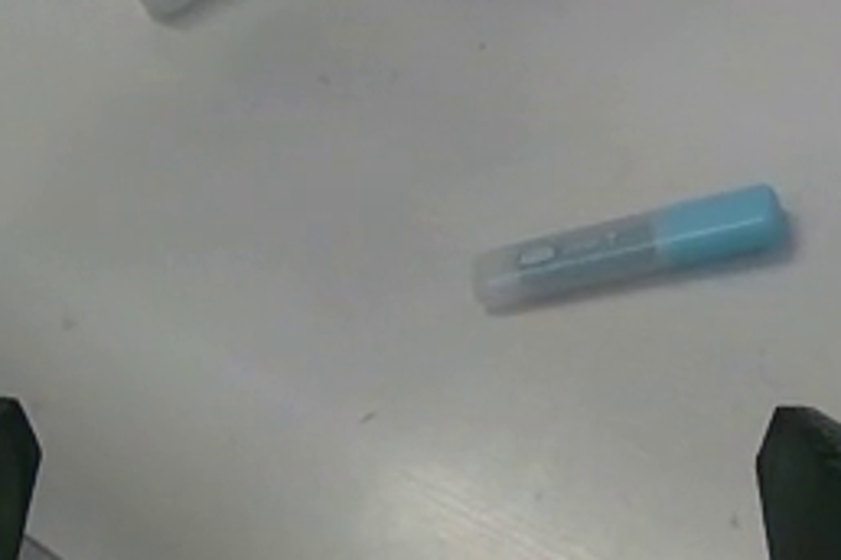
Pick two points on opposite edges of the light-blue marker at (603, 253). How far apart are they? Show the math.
True span ≈ 11.9 cm
Edges: (478, 281), (783, 214)
Apparent span = √((783 − 478)² + (281 − 214)²) = 312 px
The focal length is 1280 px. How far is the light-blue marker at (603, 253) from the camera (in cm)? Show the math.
Depth = focal length × true span ÷ apparent span = 1280 × 11.9 ÷ 312 = 48.8 cm
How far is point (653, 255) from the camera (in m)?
0.47
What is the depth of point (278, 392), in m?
0.51
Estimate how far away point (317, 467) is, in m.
0.49
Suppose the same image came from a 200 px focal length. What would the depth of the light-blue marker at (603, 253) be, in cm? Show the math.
Depth = focal length × true span ÷ apparent span = 200 × 11.9 ÷ 312 = 7.6 cm
